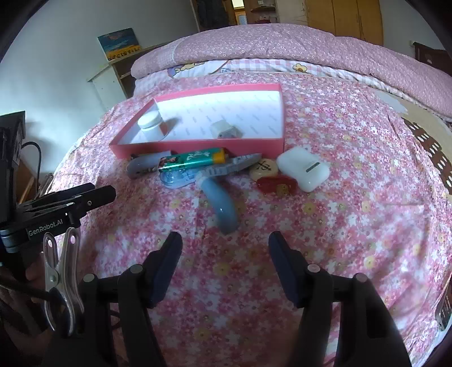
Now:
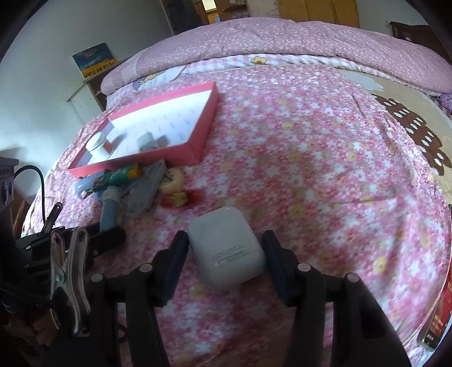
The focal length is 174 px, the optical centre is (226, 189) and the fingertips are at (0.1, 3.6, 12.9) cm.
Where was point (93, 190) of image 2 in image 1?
[158, 170]
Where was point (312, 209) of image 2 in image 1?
[373, 206]
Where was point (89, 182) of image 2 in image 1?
[152, 161]
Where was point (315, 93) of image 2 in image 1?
[362, 112]
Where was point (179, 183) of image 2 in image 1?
[276, 173]
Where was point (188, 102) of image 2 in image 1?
[249, 98]
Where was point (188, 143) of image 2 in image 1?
[282, 138]
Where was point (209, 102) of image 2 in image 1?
[282, 103]
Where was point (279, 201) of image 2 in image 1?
[354, 197]
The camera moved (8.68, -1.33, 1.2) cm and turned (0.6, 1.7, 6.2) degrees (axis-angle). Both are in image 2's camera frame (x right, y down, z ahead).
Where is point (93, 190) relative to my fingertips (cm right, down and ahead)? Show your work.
Same point in image 1: (158, 170)
Lens distortion: too large to triangulate
Depth: about 17.6 cm
Right of the camera: about -17.0 cm
Down from the camera: about 0.1 cm
Offset = (right, down, depth) - fingertips = (-17.0, 0.1, 17.6) - (0.1, 3.6, 12.9) = (-17.1, -3.5, 4.7) cm
Between the fingers? no
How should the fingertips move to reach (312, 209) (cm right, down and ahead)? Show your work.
Same point in image 1: (373, 206)
Lens distortion: too large to triangulate
Depth: about 12.8 cm
Right of the camera: about 7.0 cm
Down from the camera: about 1.6 cm
Offset = (right, down, depth) - fingertips = (7.0, 1.6, 12.8) - (0.1, 3.6, 12.9) = (6.9, -2.0, -0.1) cm
Between the fingers? no
